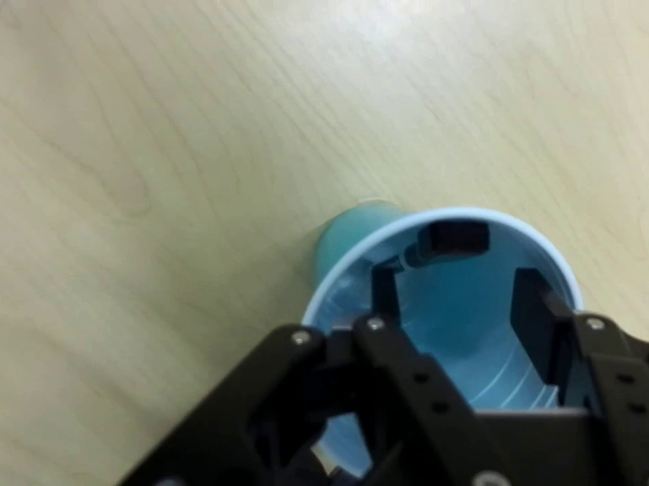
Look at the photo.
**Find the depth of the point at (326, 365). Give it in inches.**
Approx. 4.6 in

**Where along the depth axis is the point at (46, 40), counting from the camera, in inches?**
Approx. 8.7 in

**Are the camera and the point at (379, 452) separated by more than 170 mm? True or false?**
False

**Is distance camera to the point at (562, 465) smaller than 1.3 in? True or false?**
False

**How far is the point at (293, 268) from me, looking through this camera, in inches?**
Approx. 10.2 in

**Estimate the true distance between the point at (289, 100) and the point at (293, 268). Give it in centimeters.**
Approx. 8.4 cm

